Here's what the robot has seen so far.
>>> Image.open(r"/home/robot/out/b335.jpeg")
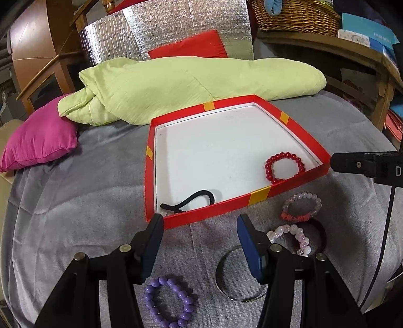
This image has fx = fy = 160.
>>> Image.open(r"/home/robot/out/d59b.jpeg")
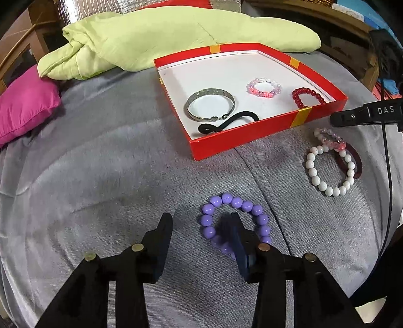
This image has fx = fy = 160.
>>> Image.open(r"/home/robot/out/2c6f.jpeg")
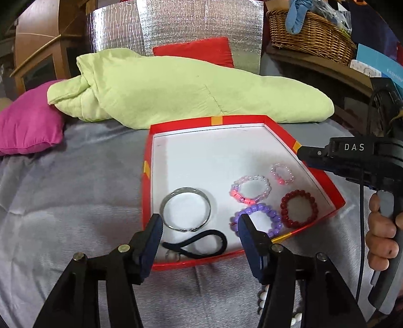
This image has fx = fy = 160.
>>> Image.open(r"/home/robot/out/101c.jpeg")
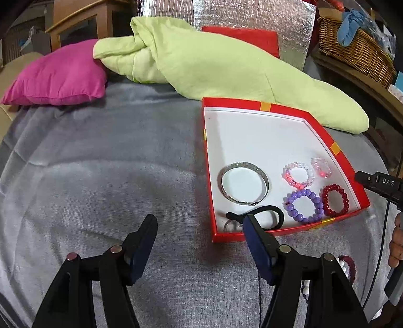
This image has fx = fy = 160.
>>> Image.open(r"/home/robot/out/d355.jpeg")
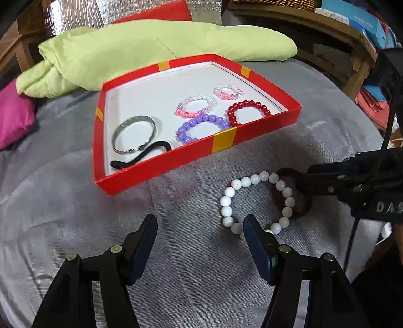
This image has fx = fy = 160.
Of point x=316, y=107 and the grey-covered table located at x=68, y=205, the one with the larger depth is point x=316, y=107.
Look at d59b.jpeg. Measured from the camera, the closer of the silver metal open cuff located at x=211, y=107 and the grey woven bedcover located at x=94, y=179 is the grey woven bedcover.
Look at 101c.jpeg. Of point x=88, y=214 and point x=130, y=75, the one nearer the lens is point x=88, y=214.
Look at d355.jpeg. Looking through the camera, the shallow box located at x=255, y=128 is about 0.172 meters away.
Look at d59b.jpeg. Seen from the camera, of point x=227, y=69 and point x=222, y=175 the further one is point x=227, y=69.
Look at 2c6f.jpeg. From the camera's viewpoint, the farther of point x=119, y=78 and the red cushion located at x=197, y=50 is the red cushion located at x=197, y=50.
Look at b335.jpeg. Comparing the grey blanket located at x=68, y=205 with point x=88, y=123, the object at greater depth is point x=88, y=123.
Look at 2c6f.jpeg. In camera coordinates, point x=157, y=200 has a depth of 0.210 meters.
